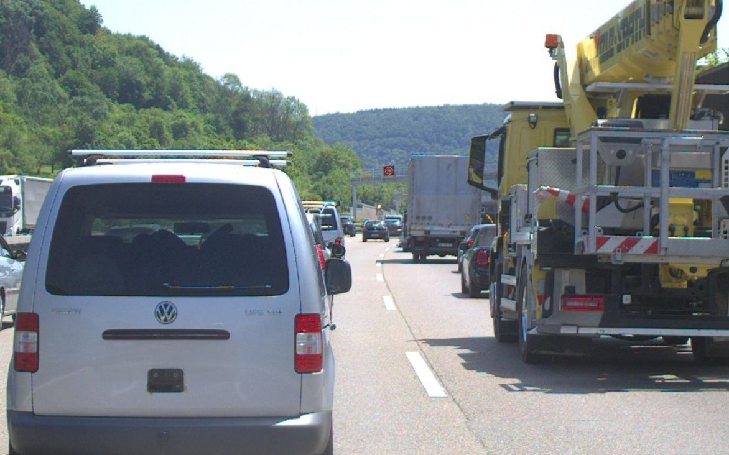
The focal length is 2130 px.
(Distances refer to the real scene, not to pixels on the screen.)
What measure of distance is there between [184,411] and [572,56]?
16218 millimetres

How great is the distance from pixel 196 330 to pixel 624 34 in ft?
45.2

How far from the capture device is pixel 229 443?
1052 centimetres

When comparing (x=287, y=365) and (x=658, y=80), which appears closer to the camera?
(x=287, y=365)

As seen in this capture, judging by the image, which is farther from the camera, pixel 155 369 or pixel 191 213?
pixel 191 213

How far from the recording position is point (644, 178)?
20.8 metres

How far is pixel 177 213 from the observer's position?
12.7 meters

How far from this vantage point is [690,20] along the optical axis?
1964cm

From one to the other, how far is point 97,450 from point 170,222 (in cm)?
118

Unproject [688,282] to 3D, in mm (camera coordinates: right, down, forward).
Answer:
(3022, 512, 19955)

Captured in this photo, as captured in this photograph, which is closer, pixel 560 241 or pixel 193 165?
pixel 193 165

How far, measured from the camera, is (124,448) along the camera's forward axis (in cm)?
1043

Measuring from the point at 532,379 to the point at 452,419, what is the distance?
4.08m

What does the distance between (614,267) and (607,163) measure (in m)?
2.49

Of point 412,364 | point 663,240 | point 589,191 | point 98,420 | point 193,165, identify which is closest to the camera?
point 98,420

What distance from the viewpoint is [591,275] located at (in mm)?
20973

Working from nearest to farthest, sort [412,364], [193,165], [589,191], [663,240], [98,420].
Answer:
1. [98,420]
2. [193,165]
3. [663,240]
4. [589,191]
5. [412,364]

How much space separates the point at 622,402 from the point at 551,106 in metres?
9.28

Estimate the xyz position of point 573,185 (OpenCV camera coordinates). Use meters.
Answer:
(2.10, -0.42, 21.48)

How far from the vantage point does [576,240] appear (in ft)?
68.4

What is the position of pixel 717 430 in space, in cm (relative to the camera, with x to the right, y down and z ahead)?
(256, 147, 1553)

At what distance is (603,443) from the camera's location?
577 inches

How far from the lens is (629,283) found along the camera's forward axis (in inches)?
831
